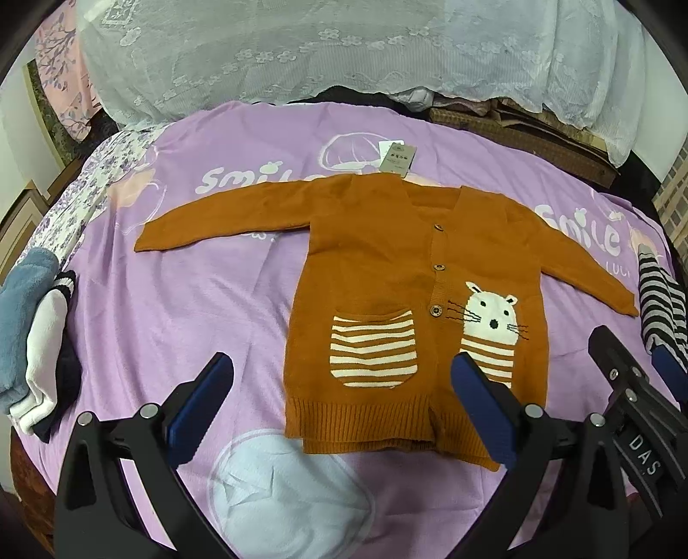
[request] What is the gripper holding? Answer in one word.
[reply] Nothing
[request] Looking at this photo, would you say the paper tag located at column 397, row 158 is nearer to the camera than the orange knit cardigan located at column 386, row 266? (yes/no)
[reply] no
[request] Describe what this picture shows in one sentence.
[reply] A cardigan is spread out on a bed with a purple cover, with folded clothes at the sides and two black robot grippers reaching in from the bottom.
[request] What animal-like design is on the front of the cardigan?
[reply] A white whiskered animal face
